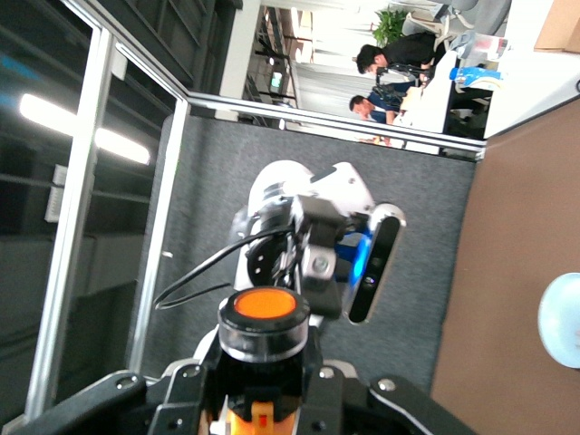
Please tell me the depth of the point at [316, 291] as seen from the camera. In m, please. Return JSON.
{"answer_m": 0.239}
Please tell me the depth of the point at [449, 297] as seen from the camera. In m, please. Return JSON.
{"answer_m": 1.385}
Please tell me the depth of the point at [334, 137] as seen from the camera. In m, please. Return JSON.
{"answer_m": 1.439}
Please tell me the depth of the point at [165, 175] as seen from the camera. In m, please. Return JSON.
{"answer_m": 1.391}
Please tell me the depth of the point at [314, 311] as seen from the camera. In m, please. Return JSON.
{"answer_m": 0.227}
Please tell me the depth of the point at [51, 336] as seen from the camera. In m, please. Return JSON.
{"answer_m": 0.847}
